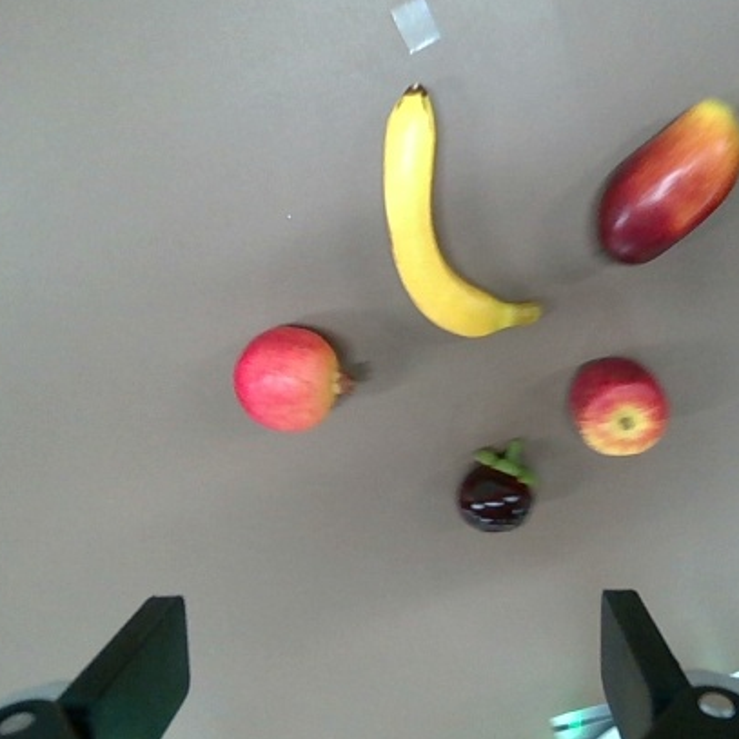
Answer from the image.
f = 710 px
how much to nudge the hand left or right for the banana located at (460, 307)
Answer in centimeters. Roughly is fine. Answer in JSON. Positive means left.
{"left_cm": -2}
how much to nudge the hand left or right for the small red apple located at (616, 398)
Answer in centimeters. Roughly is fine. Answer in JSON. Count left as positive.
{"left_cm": -13}
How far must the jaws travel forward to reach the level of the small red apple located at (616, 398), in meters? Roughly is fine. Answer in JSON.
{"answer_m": 0.34}
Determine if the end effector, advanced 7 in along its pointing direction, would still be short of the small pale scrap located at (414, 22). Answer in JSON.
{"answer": true}
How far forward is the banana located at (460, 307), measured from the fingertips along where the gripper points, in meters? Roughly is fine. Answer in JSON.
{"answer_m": 0.36}
